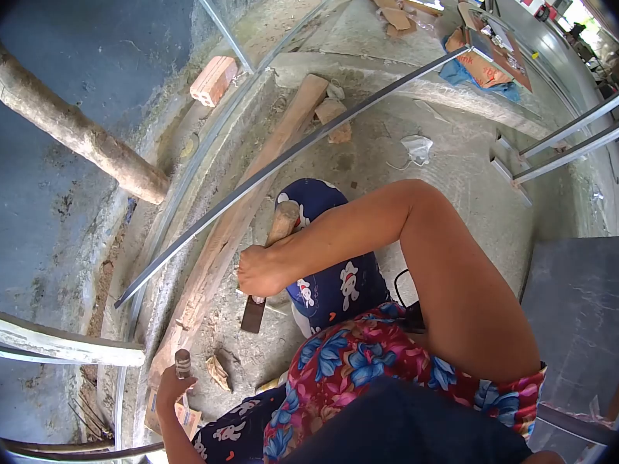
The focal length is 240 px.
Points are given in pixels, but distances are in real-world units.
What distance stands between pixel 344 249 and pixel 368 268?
111mm

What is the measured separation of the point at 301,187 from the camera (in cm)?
33.7

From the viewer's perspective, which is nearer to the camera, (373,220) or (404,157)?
(373,220)

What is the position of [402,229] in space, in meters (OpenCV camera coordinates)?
(0.116, -0.003, 0.283)

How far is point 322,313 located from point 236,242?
0.339 meters

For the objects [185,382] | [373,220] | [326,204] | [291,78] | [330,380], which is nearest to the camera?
[330,380]

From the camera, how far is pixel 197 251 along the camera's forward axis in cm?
67.7

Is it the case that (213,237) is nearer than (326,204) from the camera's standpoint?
No

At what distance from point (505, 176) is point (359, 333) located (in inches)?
38.23

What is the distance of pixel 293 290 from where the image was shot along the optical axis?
1.507ft

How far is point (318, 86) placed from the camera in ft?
2.135

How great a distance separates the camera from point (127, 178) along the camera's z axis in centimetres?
42.8

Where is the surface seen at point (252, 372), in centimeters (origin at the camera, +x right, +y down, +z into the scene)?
(-16.8, 42.1, 61.8)

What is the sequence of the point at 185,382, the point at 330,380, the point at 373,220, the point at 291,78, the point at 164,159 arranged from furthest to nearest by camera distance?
the point at 291,78
the point at 164,159
the point at 185,382
the point at 373,220
the point at 330,380

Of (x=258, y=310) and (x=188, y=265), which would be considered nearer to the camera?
(x=258, y=310)

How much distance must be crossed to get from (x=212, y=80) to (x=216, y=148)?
215 mm

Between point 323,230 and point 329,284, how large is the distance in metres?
0.104

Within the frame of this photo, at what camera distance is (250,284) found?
31.8 cm

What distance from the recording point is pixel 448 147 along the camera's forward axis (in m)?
0.747

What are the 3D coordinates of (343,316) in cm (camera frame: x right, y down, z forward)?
(5.9, 14.6, 39.5)

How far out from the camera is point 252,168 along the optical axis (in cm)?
62.0

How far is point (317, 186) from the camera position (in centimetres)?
33.8

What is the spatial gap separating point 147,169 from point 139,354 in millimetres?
486
